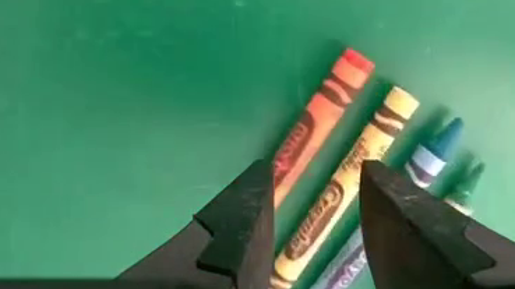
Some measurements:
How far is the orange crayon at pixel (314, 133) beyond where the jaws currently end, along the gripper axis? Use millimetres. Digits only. 19
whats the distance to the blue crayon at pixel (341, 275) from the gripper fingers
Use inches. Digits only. 2.0
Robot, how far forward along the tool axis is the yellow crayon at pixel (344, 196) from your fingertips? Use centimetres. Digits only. 1.9
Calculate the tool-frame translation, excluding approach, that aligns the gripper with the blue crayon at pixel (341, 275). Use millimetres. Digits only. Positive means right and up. 8, -45
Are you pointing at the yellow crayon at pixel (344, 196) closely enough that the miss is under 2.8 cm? Yes.
